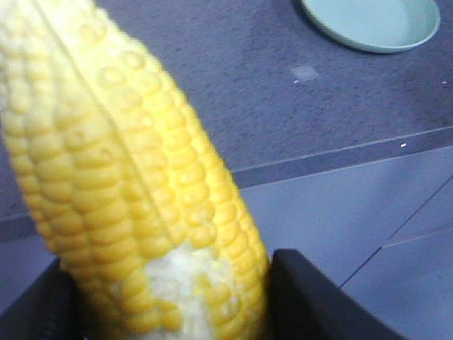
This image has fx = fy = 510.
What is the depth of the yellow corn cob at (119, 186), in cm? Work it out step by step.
Actual span ≈ 3.9 cm
Edge pixels: (35, 223), (213, 146)
Span in pixels = √((213 - 35)² + (223 - 146)²) = 194 px
Depth = focal length · actual span / span in pixels = 510 · 3.9 / 194 = 10.3 cm
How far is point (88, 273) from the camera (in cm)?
9.9
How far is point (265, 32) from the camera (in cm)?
68.5
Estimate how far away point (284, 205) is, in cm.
65.3
